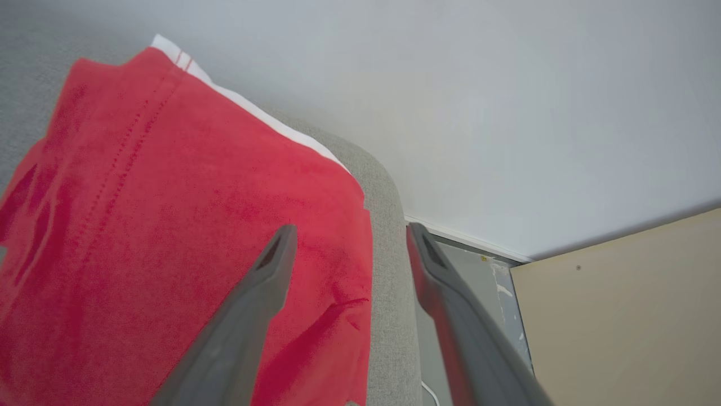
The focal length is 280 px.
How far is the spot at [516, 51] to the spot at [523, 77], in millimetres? approx 43 mm
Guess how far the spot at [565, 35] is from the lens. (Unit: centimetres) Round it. The depth is 30 cm.
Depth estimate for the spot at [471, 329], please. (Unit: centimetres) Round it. Estimated at 7 cm.
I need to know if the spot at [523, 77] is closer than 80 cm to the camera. yes
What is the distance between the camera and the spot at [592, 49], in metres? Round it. The camera is 0.32 m from the spot at [592, 49].
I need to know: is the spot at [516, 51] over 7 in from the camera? yes
